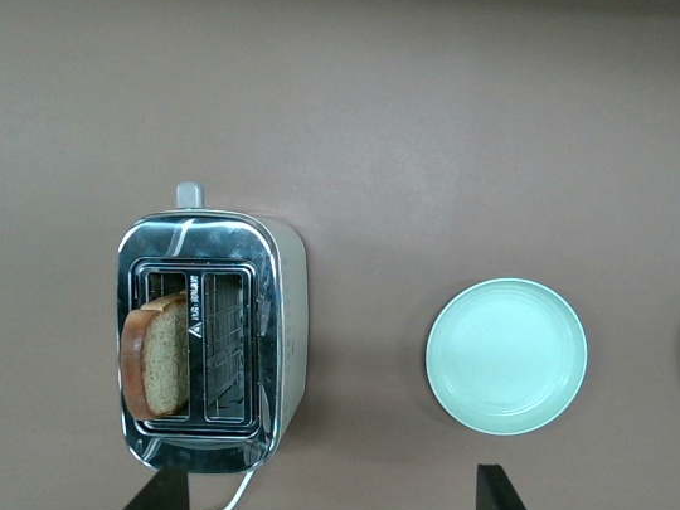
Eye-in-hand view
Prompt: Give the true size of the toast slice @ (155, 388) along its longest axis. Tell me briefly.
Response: 10.3 centimeters end to end.

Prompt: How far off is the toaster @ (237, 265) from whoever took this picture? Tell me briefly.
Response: It's roughly 43.7 centimeters from the lens.

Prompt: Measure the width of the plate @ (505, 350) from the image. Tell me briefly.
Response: Maybe 19.8 centimeters.

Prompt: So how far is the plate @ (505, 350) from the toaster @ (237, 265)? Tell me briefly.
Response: Roughly 35.7 centimeters.

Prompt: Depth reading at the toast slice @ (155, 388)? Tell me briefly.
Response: 42.1 centimeters or so.

